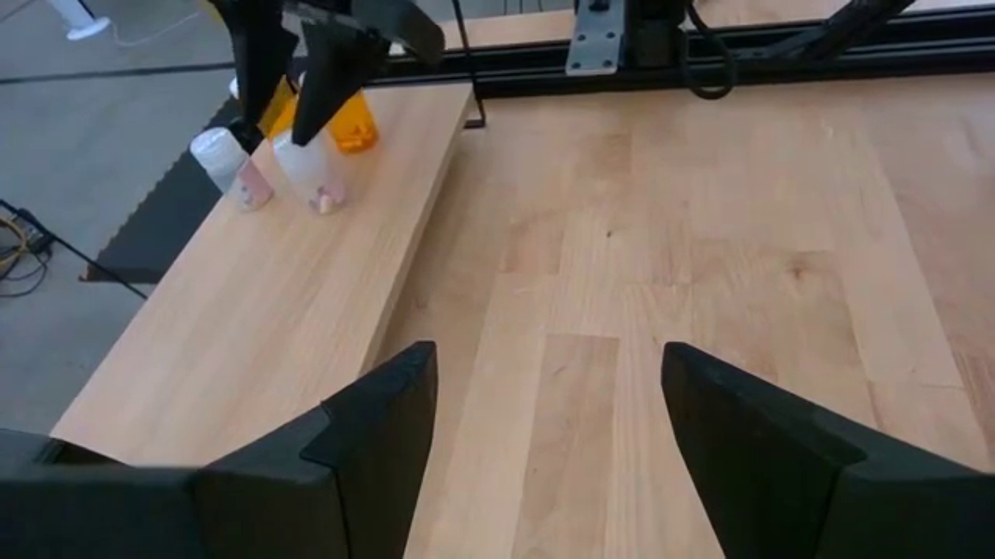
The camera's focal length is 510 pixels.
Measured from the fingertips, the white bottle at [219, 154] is 14.3 in away.
